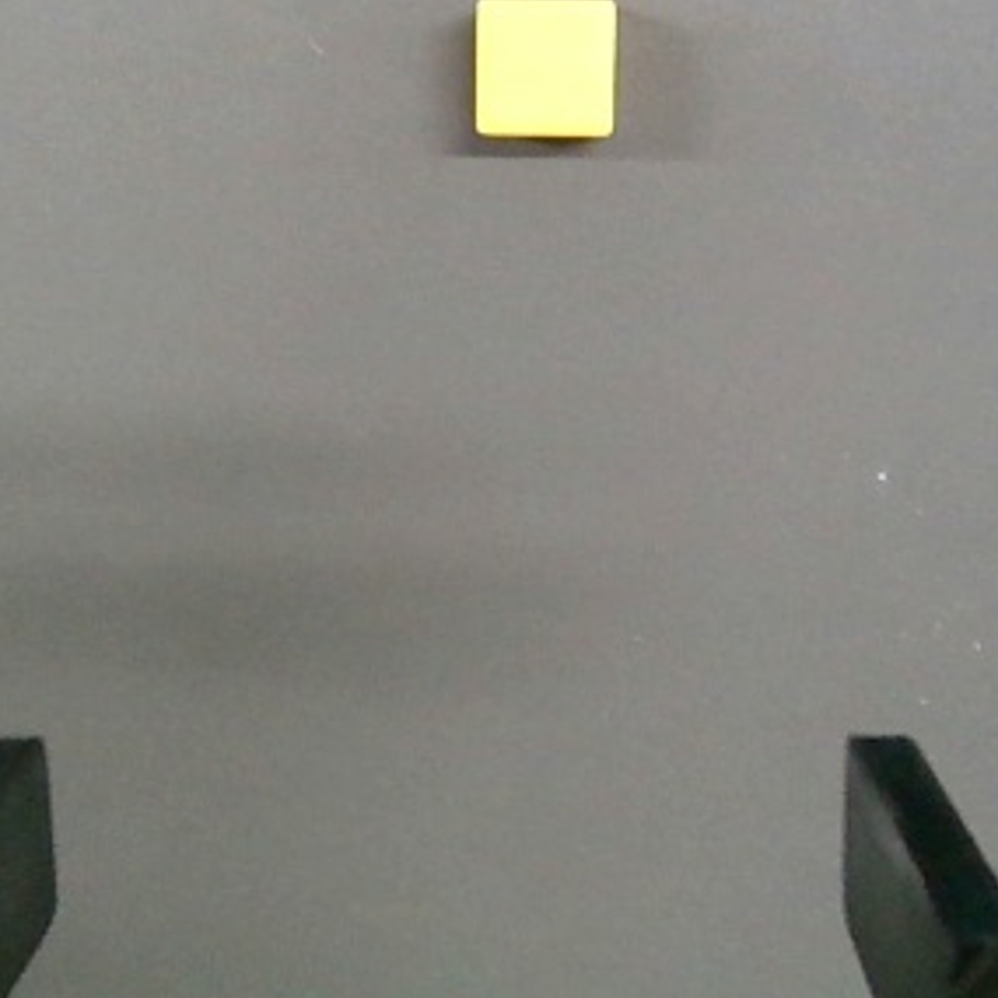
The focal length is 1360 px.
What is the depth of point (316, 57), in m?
0.543
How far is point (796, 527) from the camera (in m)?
0.567
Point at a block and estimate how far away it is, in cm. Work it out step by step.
Position in the image: (544, 47)
Edge pixels: (477, 68), (614, 68)
Span in pixels = 614 − 477 = 137 px
Real span ≈ 4.9 cm
Distance from the camera = focal length × real span ÷ span in pixels = 1360 × 4.9 ÷ 137 = 48.6 cm
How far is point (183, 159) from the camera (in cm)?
55.3
